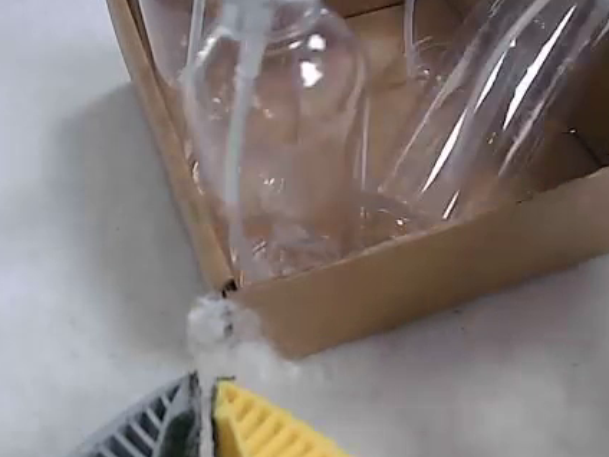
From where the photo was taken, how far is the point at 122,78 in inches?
11.30

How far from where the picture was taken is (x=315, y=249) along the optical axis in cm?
22.1

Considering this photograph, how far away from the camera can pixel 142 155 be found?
256mm

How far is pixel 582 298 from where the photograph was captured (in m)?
0.213

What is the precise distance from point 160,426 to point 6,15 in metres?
0.280

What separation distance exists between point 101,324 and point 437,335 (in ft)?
0.354

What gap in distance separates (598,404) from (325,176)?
115 mm

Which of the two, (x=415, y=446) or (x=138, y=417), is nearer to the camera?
(x=138, y=417)

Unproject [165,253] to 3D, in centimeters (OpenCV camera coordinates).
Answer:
(-4.9, 0.9, 22.5)

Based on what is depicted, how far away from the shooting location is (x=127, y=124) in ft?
0.879

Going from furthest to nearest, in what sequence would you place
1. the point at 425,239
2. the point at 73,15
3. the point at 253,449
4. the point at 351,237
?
the point at 73,15
the point at 351,237
the point at 425,239
the point at 253,449

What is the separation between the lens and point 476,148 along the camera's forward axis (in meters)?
0.253

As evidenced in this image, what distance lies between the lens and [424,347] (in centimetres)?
20.2

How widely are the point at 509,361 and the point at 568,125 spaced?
102mm

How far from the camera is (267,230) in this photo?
0.741ft

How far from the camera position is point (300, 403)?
7.47 inches

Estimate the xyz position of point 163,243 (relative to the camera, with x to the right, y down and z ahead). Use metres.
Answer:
(-0.050, 0.005, 0.228)

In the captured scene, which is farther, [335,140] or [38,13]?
[38,13]

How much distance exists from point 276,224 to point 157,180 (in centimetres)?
5.4

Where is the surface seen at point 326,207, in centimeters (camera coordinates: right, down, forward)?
(0.8, -0.7, 23.4)

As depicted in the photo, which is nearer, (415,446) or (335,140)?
(415,446)

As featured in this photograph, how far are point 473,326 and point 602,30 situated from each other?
0.105 meters

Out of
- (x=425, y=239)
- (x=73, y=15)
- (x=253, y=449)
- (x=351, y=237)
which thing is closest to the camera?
(x=253, y=449)
